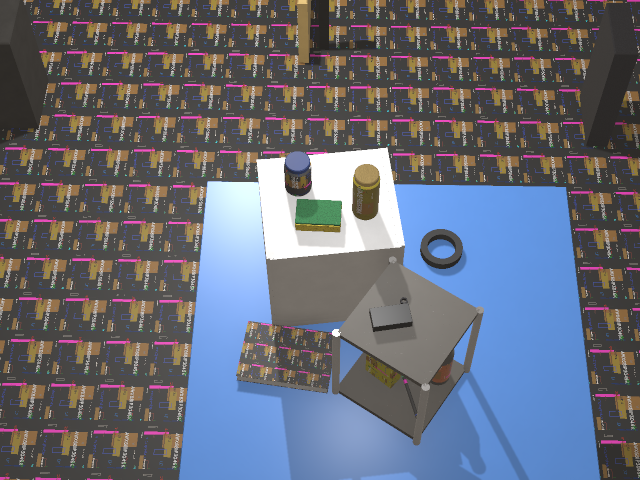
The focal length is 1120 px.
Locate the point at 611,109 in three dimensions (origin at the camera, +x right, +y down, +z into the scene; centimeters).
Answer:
(101.6, -45.5, 391.7)

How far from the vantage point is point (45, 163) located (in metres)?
4.068

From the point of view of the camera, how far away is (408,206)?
10.174ft

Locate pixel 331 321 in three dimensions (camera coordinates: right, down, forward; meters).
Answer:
(0.030, 0.210, 2.901)

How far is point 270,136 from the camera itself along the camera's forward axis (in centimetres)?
412.9

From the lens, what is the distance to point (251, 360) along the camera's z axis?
2817 millimetres

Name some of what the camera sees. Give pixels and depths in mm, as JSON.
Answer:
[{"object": "jar", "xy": [297, 174], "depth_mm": 2640}, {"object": "sponge", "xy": [318, 215], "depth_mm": 2643}]

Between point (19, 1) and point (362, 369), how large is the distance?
1.940 metres

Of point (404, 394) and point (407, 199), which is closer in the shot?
point (404, 394)

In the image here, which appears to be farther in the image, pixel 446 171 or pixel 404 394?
pixel 446 171

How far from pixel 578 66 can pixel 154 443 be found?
214.8cm

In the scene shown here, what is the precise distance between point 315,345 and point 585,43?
211.8 cm

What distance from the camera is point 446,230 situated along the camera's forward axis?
302.8 cm

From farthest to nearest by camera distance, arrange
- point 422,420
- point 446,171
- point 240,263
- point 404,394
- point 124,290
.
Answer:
point 446,171, point 124,290, point 240,263, point 404,394, point 422,420

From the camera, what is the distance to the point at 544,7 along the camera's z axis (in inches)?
176.11

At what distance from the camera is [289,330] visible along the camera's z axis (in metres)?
2.863

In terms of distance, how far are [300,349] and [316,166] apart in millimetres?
464

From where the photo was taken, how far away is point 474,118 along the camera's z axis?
13.676 feet
